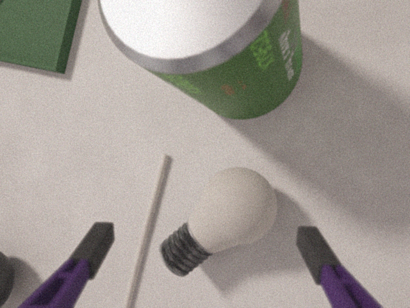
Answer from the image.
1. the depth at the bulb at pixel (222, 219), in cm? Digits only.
17
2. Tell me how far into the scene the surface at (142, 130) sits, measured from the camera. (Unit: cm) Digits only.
23
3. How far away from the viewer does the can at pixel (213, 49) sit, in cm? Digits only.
10
